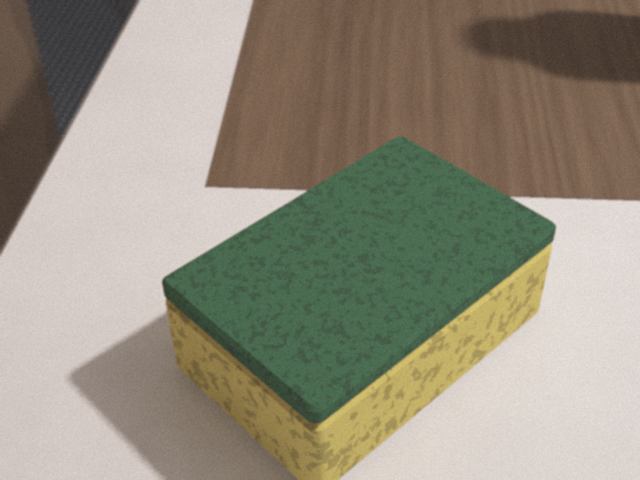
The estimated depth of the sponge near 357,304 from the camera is 22.0 cm.
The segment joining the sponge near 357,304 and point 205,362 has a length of 4.2 cm.
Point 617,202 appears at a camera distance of 30.0 cm.
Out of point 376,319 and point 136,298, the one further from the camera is point 136,298.
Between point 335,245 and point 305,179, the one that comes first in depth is point 335,245.
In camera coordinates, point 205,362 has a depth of 23.1 cm.
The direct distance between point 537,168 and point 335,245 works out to 10.8 cm.
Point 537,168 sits 31.4 cm from the camera.
